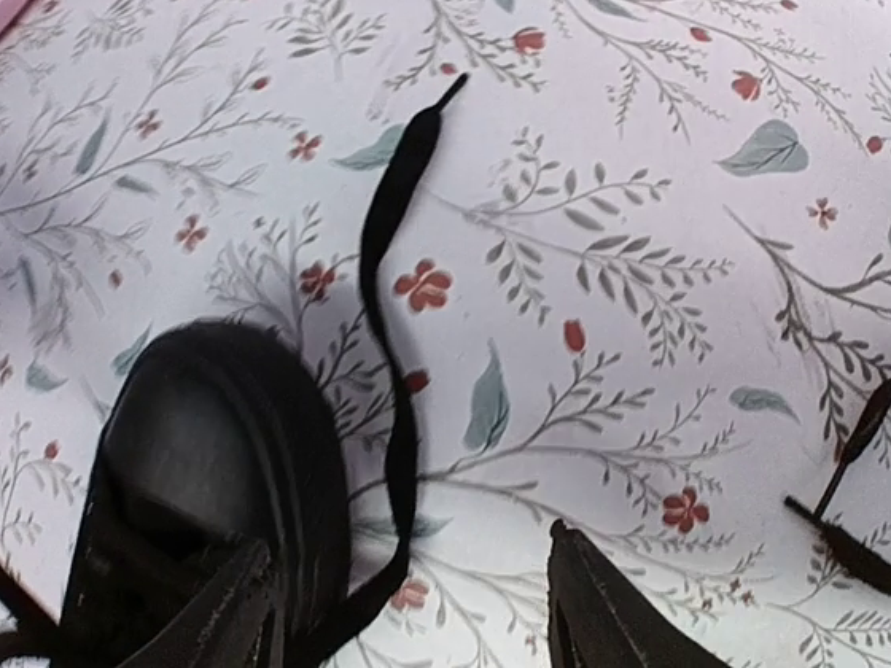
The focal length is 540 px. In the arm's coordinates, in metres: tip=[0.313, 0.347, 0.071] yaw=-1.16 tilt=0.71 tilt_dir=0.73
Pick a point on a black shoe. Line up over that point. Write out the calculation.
Black shoe: pixel (253, 512)
Spot straight below the gripper: (467, 503)
Gap right in the picture ≈ -0.046 m
Gap up in the picture ≈ 0.003 m
Picture right, in the arm's axes = (cos(yaw), sin(yaw)) = (cos(-1.16), sin(-1.16)) = (0.399, -0.917)
Picture up, in the arm's axes = (-sin(yaw), cos(yaw)) = (0.917, 0.399)
Move = gap right × picture right + gap up × picture up = -0.046 × (0.399, -0.917) + 0.003 × (0.917, 0.399) = (-0.016, 0.043) m
New position = tip + move = (0.313, 0.347) + (-0.016, 0.043) = (0.297, 0.390) m
Distance to move = √((-0.016)² + 0.043²) = 0.046 m
Lined up already (within 0.02 m)? 0.046 ≥ 0.02, so no
